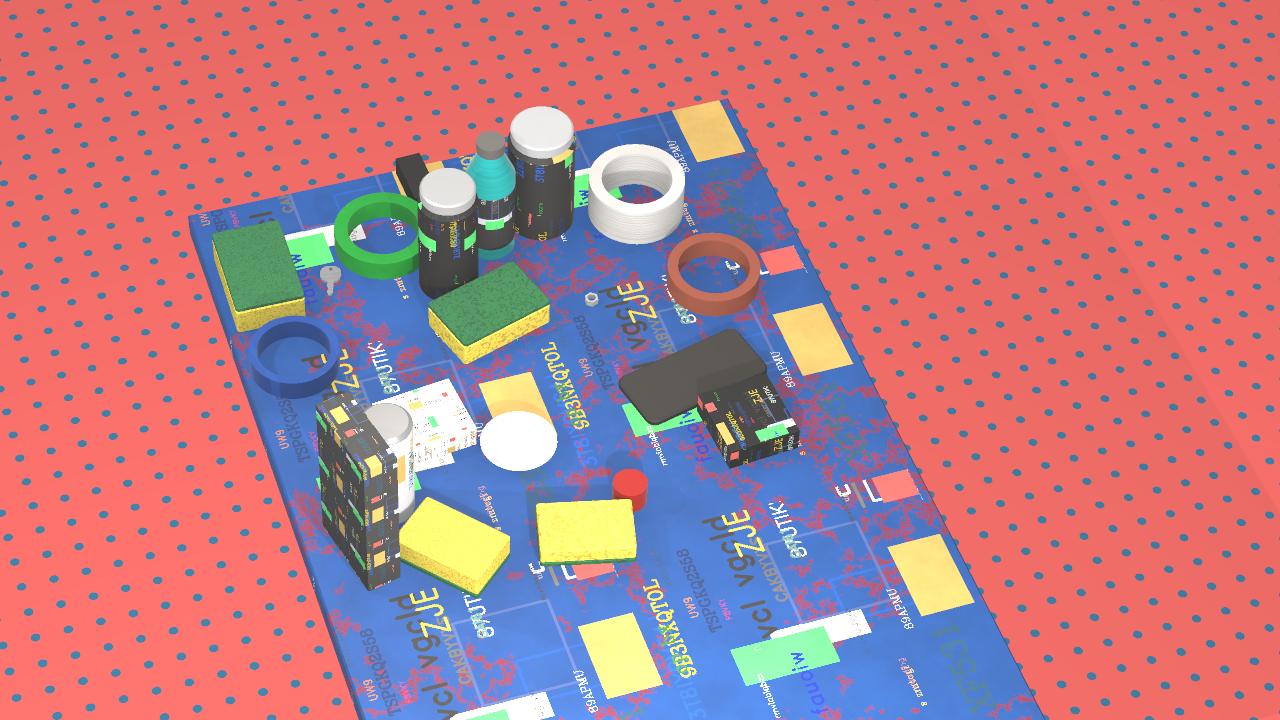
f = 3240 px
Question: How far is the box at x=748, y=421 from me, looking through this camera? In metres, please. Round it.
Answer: 3.3

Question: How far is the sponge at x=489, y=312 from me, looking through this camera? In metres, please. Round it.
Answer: 3.3

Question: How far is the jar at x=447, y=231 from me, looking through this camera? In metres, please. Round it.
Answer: 3.3

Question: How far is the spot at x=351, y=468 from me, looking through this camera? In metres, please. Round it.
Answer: 3.0

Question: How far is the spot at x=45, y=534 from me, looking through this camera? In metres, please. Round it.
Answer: 3.9

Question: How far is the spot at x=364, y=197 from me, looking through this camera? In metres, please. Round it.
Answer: 3.5

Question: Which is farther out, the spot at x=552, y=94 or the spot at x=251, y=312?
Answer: spot at x=552, y=94

